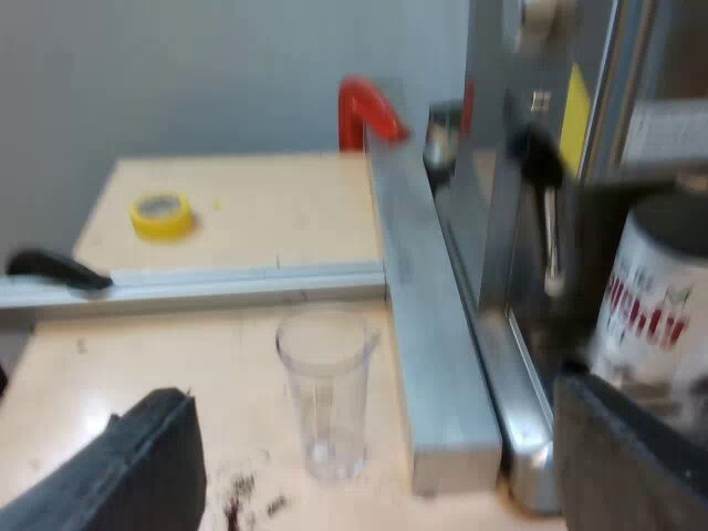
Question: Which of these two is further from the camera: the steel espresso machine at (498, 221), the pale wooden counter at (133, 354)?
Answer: The pale wooden counter is farther.

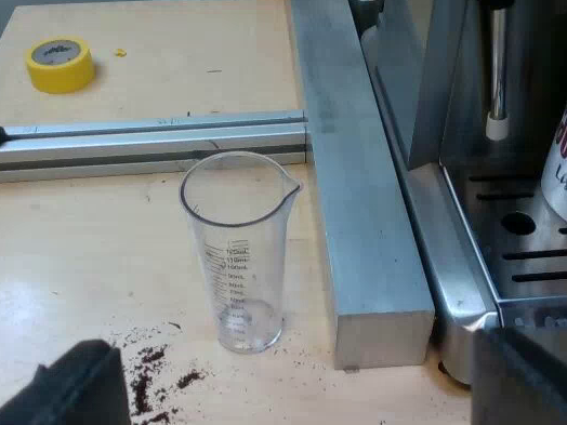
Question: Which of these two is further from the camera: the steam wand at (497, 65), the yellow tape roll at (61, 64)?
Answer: The yellow tape roll is farther.

